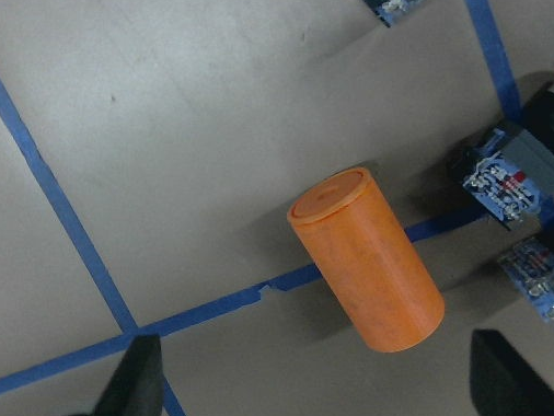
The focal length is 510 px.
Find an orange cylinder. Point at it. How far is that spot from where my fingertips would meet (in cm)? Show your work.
Where the fingertips would meet: at (311, 343), depth ~ 16.0 cm
Orange cylinder: at (348, 228), depth ~ 22.8 cm
Ahead = object depth - fingertip depth = 22.8 - 16.0 = 6.8 cm
Right of the fingertips ~ 2.2 cm
Down from the fingertips ~ -2.8 cm
Straight-line distance = sqrt(ahead**2 + right**2 + down**2) = sqrt(6.8**2 + 2.2**2 + (-2.8)**2) = 7.7 cm
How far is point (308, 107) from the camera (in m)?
0.259
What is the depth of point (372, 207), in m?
0.231
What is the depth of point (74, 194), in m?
0.273
